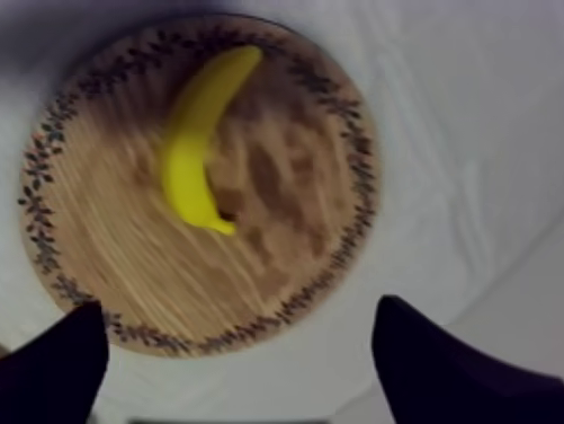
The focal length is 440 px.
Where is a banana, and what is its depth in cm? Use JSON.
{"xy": [197, 133], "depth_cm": 28.0}
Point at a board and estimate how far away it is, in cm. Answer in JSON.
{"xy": [289, 220], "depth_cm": 37.4}
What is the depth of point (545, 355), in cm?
43.8
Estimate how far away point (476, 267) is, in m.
0.49
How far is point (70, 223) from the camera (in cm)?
30.7
